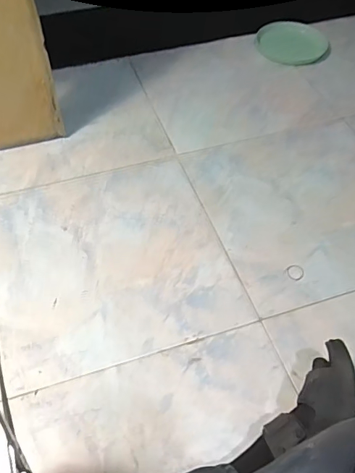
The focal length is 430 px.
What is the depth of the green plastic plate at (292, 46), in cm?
112.8
